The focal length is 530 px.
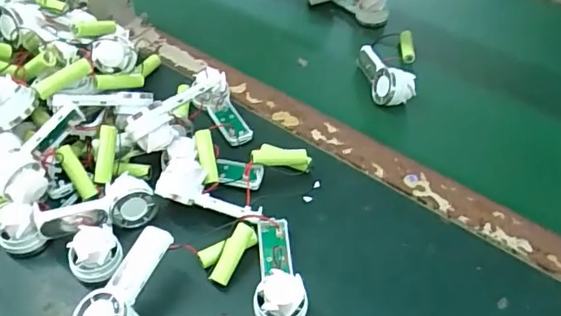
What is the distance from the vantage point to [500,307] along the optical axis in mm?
412

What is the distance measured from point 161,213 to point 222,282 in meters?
0.086

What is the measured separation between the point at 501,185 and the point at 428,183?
0.237 metres

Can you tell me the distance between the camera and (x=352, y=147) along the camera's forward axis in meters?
0.527

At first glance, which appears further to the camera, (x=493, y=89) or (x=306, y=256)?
(x=493, y=89)

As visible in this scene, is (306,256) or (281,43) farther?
(281,43)

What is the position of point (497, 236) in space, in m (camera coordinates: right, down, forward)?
(0.186, 0.067, 0.456)

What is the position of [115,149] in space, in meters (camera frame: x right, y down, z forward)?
(-0.156, -0.008, 0.498)

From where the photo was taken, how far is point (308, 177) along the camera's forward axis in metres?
0.497

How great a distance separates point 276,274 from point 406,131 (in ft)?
1.137

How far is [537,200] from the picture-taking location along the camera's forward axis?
0.671 m

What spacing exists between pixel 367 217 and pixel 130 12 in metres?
0.424

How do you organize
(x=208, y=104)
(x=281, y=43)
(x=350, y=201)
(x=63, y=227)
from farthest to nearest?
(x=281, y=43), (x=208, y=104), (x=350, y=201), (x=63, y=227)

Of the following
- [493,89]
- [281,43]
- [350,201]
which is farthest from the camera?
[281,43]

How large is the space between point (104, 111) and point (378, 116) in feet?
1.123

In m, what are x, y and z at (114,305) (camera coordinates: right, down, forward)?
(-0.117, 0.104, 0.374)

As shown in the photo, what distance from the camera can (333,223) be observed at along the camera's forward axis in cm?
46.9

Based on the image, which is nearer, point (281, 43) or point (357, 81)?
point (357, 81)

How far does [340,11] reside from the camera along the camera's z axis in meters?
0.707

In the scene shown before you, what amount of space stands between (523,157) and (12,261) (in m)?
0.580

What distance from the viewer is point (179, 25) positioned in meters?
0.831

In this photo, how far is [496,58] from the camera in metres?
0.629

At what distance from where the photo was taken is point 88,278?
41.7 cm
